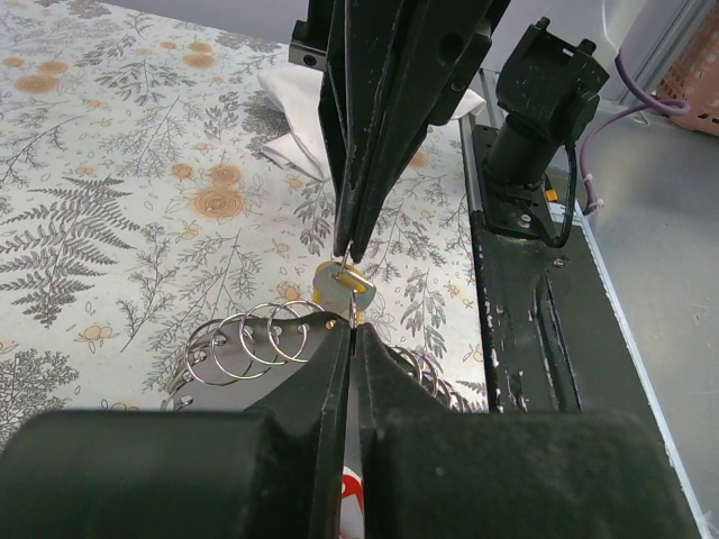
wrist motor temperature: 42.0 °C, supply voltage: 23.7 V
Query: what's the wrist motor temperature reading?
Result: 42.0 °c
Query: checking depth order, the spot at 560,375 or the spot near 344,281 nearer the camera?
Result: The spot near 344,281.
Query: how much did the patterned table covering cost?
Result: i can't tell the price of the covering from a photo.
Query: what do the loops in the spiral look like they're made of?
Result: they look like they're made of shiny metal wire.
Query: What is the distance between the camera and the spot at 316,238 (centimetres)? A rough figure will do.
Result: 38 centimetres.
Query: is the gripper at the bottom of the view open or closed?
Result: closed, or very nearly
